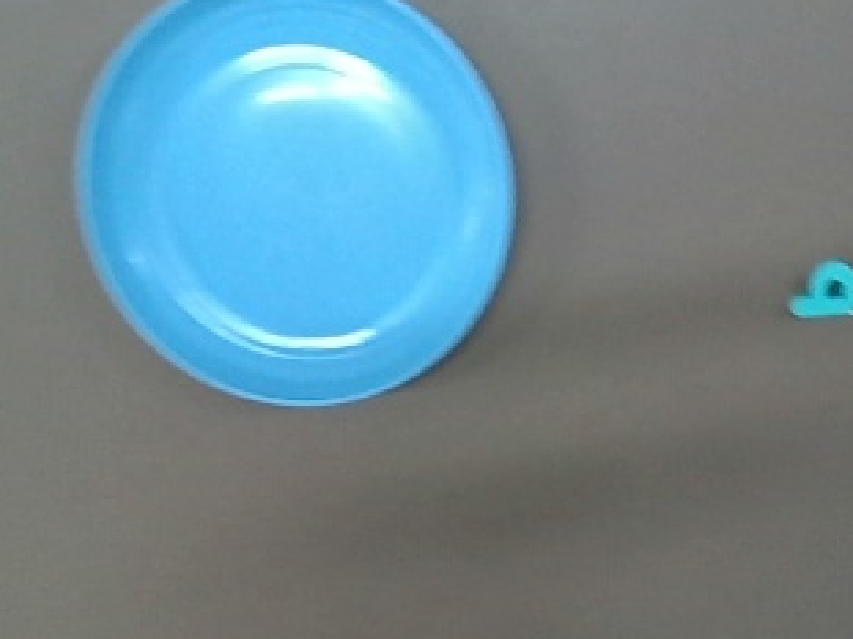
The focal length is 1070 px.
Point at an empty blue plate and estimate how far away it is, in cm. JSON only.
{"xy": [297, 185], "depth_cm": 49.9}
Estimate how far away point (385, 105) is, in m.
0.489
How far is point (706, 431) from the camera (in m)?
0.535
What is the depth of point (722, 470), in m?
0.540
